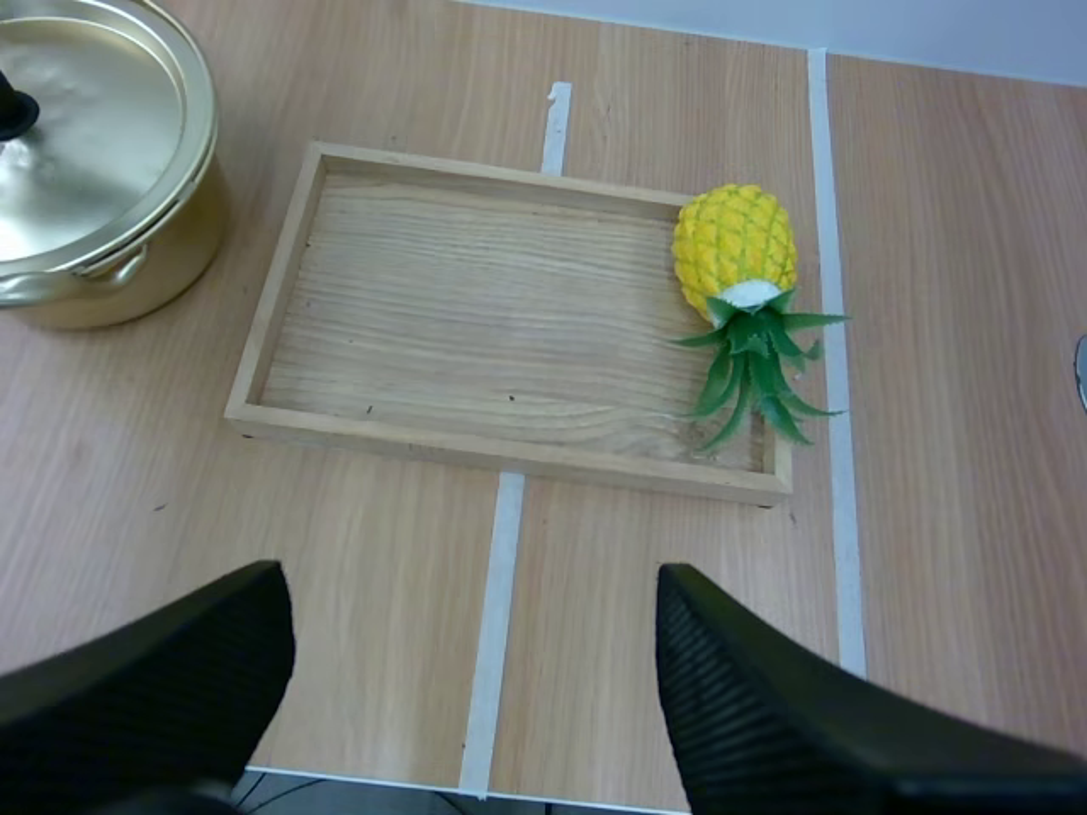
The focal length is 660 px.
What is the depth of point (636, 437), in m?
0.322
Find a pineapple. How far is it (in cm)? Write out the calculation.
Location: (734, 247)
Opposite edges: (752, 185), (770, 424)
Apparent size = √((770 - 752)² + (424 - 185)²) = 240 px
Actual size ≈ 11.3 cm
Depth = focal length × actual size / apparent size = 660 × 11.3 / 240 = 31.1 cm
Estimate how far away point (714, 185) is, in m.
0.388
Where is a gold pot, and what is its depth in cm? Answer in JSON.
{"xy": [111, 185], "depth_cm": 27.7}
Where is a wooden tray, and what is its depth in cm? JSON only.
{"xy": [459, 313], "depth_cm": 33.8}
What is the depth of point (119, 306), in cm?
30.9
